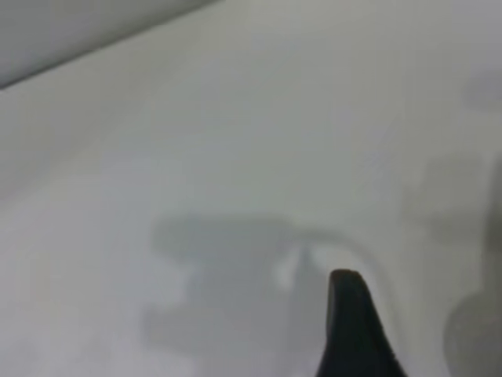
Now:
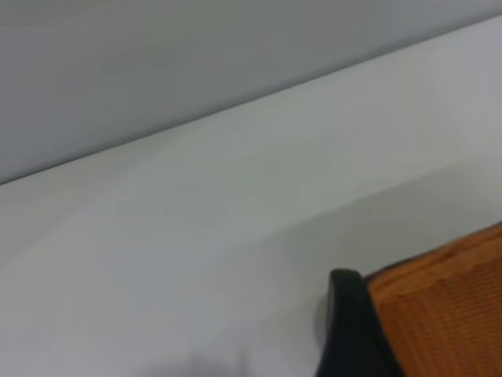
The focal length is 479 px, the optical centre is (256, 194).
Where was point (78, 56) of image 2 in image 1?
out of view
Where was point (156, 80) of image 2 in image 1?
out of view
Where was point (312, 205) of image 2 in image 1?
out of view
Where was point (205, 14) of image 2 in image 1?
out of view
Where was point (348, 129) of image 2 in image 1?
out of view
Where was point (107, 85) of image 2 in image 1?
out of view
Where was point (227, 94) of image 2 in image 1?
out of view
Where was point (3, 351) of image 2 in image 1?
out of view
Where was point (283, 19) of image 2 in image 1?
out of view
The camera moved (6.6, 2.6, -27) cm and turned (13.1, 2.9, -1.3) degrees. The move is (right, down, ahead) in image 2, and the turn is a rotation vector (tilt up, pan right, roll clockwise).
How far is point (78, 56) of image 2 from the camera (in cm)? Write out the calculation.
In image 1: out of view, so can't triangulate
Depth by eye ~ 47.6 cm
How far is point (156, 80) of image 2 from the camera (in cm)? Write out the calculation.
In image 1: out of view, so can't triangulate
Depth by eye ~ 54.6 cm
